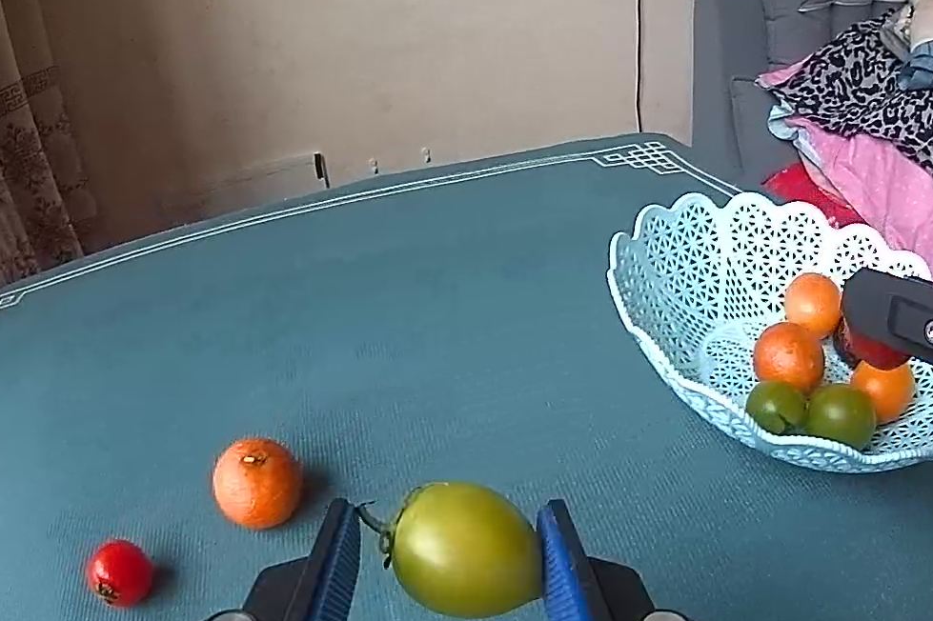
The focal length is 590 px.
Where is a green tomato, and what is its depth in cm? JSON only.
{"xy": [465, 550], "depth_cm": 10.6}
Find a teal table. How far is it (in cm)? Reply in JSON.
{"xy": [355, 319], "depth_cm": 35.6}
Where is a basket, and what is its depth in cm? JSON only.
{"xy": [718, 243], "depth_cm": 32.7}
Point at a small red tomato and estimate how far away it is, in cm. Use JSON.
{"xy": [119, 571], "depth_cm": 20.5}
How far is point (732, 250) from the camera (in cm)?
32.8
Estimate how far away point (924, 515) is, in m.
0.204
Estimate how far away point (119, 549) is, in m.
0.212
